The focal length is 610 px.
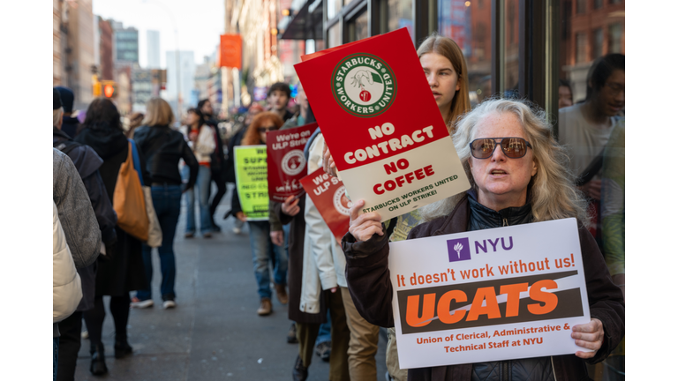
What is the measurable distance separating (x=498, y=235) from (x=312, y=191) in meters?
1.61

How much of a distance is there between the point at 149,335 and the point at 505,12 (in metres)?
4.22

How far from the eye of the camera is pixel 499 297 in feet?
6.65

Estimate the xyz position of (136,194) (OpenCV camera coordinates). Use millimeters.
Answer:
(-1733, 34, 5207)

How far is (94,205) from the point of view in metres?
4.05

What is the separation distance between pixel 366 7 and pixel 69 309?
5111 mm

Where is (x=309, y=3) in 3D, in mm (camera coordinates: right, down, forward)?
(-511, -3228, 10523)

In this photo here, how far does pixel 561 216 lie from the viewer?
2.08 m

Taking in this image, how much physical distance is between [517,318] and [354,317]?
67.4 inches

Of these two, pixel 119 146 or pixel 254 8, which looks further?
pixel 254 8

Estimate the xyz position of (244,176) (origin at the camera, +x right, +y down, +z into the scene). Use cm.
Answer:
(-96, -14, 623)

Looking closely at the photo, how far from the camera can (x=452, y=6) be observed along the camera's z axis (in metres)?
6.96

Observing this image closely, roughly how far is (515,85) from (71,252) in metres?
2.79

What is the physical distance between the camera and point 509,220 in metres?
2.09

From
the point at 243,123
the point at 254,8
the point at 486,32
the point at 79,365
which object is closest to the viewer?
the point at 79,365

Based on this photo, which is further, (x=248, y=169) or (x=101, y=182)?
(x=248, y=169)

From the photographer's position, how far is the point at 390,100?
1.91 m

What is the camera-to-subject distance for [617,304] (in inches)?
80.7

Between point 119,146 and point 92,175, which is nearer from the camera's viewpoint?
point 92,175

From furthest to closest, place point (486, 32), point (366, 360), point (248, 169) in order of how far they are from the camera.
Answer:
point (486, 32) > point (248, 169) > point (366, 360)

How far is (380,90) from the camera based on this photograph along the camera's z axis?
6.22 feet

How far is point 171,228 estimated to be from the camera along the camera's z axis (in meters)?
6.49

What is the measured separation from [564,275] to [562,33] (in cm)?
226
